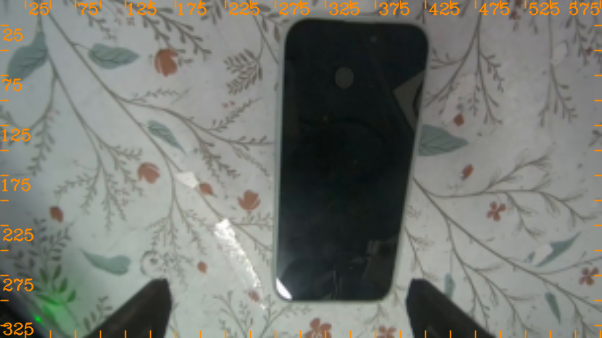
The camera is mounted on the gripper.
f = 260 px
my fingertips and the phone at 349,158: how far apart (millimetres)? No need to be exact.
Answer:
73 mm
